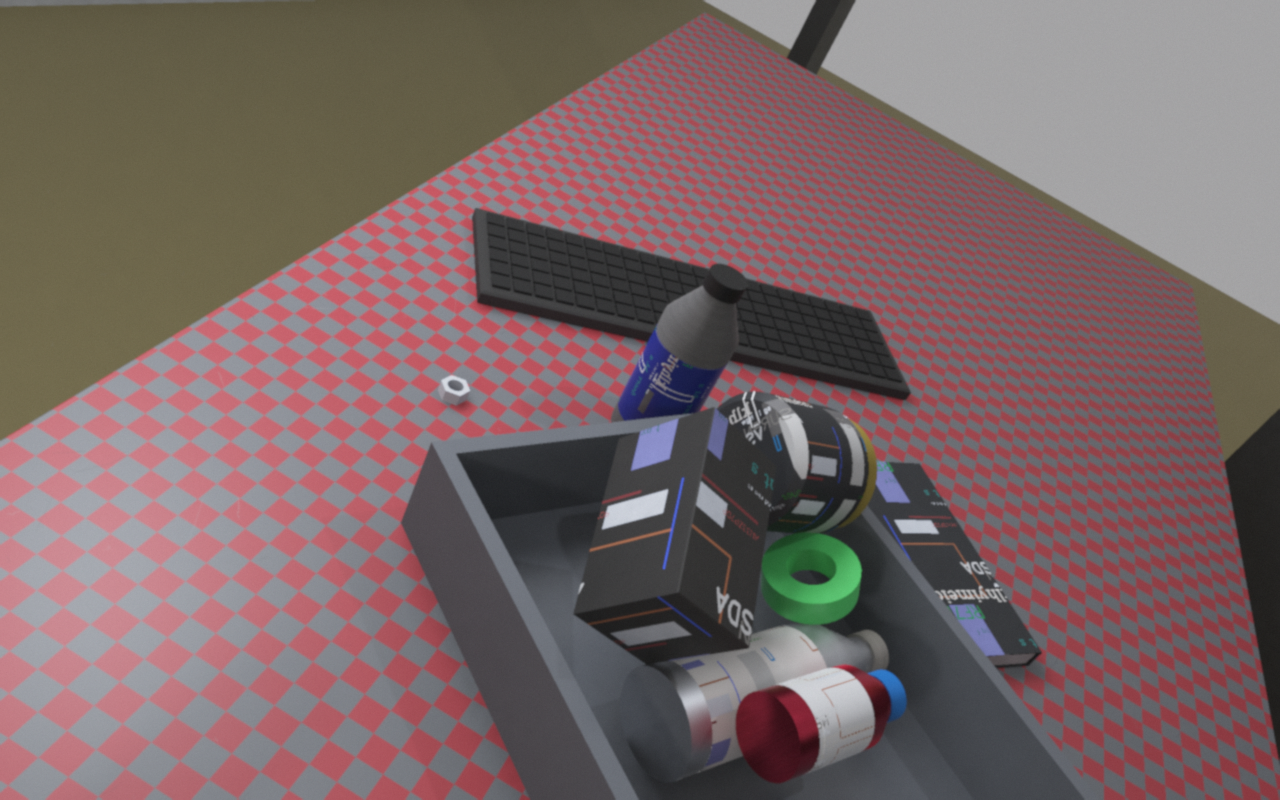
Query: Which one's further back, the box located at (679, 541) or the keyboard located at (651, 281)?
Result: The keyboard.
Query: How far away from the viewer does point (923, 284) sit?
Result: Roughly 126.0 centimetres.
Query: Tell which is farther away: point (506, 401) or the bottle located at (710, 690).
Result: Point (506, 401).
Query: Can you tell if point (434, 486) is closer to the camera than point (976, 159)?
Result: Yes.
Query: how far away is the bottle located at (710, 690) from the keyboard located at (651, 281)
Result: Roughly 48.4 centimetres.
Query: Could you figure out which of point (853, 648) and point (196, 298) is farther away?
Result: Point (196, 298).
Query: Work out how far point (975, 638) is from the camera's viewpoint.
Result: Roughly 78.9 centimetres.
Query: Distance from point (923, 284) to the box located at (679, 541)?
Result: Roughly 80.4 centimetres.
